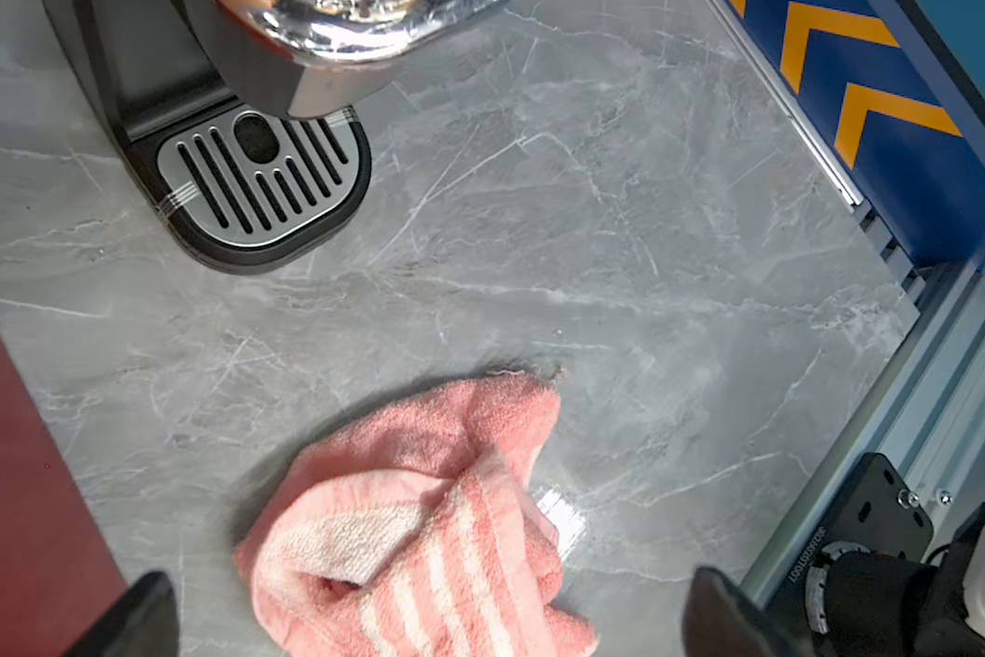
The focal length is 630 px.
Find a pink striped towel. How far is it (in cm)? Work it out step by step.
Location: (395, 555)
Edges: (258, 619), (561, 571)
Span in the image = √((561 − 258)² + (619 − 571)²) = 307 px
Actual span ≈ 15.2 cm
Distance from the camera = focal length × actual span / span in the image = 630 × 15.2 / 307 = 31.2 cm
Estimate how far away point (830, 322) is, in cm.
47.4
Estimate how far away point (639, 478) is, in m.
0.39
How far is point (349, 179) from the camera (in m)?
0.35
